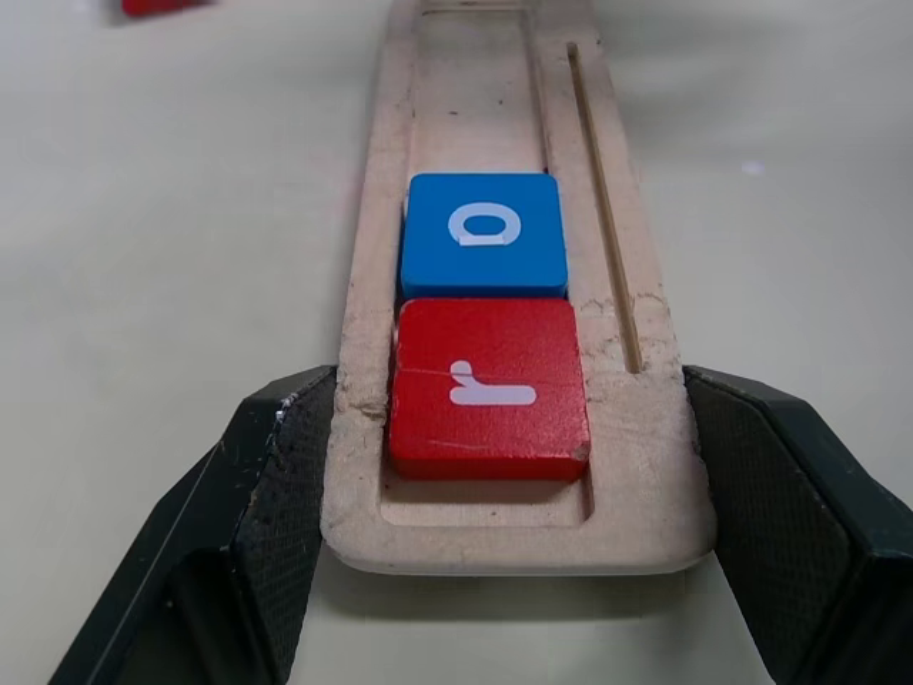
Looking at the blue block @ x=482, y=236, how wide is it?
roughly 3.0 centimetres
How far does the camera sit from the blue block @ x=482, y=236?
roughly 10.6 centimetres
